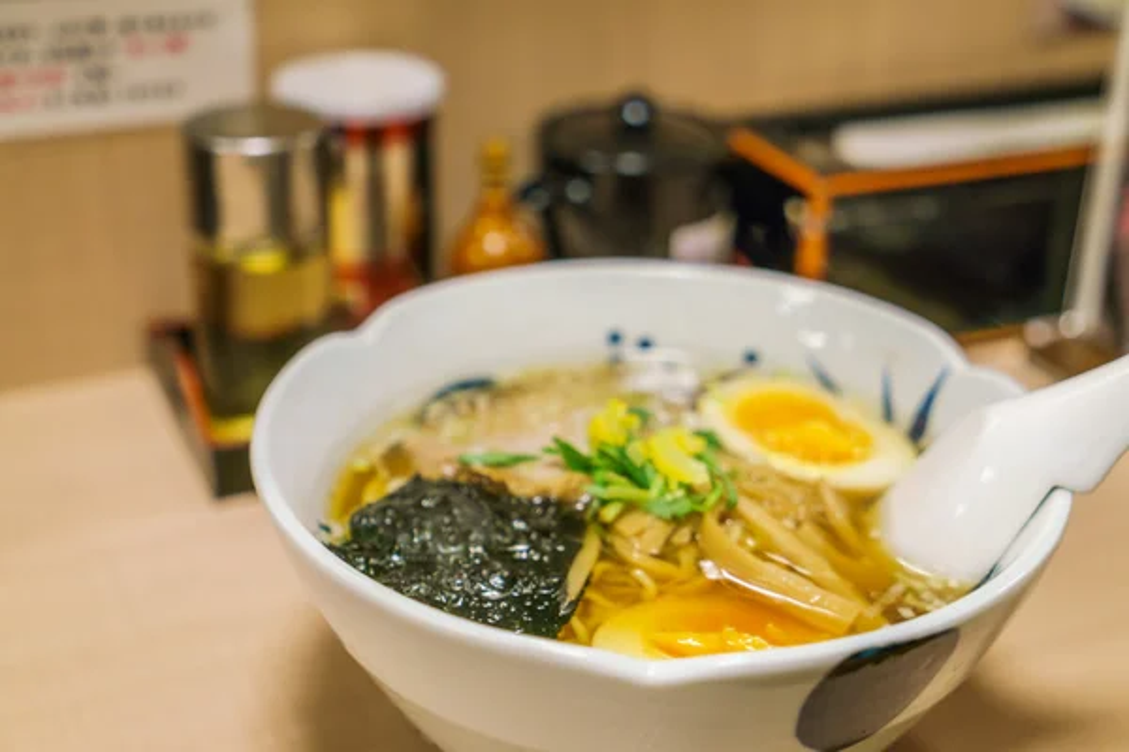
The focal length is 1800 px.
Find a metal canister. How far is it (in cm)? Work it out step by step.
Pixel: (254, 243)
Endpoints: (247, 412), (262, 104)
Apparent size = √((262 - 247)² + (412 - 104)²) = 308 px
Physical size ≈ 13.8 cm
Depth = focal length × physical size / apparent size = 1800 × 13.8 / 308 = 80.6 cm
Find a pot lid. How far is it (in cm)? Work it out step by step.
Pixel: (631, 140)
Endpoints: (542, 136), (723, 141)
Apparent size = √((723 - 542)² + (141 - 136)²) = 181 px
Physical size ≈ 8.8 cm
Depth = focal length × physical size / apparent size = 1800 × 8.8 / 181 = 87.5 cm
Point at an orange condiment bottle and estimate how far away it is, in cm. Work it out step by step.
Pixel: (495, 222)
Endpoints: (492, 267), (501, 140)
Apparent size = √((501 - 492)² + (267 - 140)²) = 127 px
Physical size ≈ 6.2 cm
Depth = focal length × physical size / apparent size = 1800 × 6.2 / 127 = 87.9 cm
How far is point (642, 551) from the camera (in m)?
0.67
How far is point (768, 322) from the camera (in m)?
0.79
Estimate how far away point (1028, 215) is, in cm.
93.8
